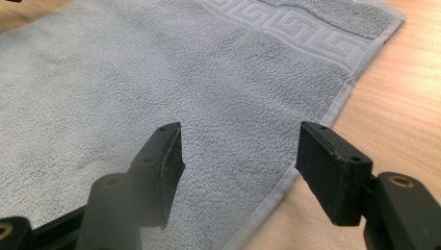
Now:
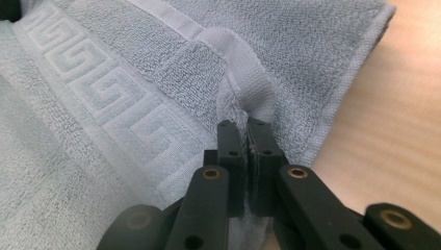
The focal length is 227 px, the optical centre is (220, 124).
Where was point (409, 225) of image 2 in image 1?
on the gripper
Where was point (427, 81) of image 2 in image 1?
out of view
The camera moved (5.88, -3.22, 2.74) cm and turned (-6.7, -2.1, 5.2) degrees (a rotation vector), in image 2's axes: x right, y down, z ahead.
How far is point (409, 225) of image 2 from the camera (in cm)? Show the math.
Match in image 1: it moves with the camera, so can't triangulate
Depth ≈ 5.2 cm
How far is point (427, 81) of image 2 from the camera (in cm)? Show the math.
Match in image 1: out of view, so can't triangulate
Depth ≈ 12.3 cm
